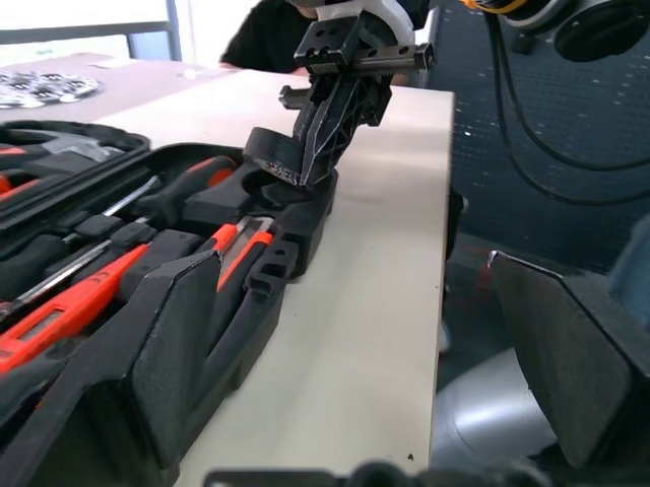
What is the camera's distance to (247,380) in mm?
148

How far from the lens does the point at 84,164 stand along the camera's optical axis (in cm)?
27.0

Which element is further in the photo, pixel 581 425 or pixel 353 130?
pixel 353 130

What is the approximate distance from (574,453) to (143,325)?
0.08 metres

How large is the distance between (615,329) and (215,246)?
17.1 centimetres

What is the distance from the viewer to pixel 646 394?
0.190 ft

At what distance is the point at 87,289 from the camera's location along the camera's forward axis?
165 millimetres

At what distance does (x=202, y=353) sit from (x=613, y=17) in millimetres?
343

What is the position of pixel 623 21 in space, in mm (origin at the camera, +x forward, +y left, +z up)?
(272, -206, 154)

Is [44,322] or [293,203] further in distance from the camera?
[293,203]

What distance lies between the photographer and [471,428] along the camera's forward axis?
0.34m

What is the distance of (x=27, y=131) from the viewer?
31.4 cm

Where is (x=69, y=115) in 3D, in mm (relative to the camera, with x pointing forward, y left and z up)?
(450, 289, 148)

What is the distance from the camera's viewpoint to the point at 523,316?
88 millimetres

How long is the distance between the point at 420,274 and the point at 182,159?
19.6cm

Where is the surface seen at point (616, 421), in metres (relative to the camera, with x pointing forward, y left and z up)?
(0.062, -0.046, -0.028)

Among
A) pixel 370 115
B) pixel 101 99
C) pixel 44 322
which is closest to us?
pixel 44 322

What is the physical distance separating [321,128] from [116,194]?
0.14 meters

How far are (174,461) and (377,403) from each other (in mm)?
86

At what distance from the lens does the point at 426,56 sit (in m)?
0.21

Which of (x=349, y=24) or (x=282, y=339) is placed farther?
(x=349, y=24)

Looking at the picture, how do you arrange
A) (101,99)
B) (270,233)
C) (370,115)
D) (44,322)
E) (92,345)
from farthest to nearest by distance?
(101,99) → (370,115) → (270,233) → (44,322) → (92,345)

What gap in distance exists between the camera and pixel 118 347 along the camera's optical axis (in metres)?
0.06
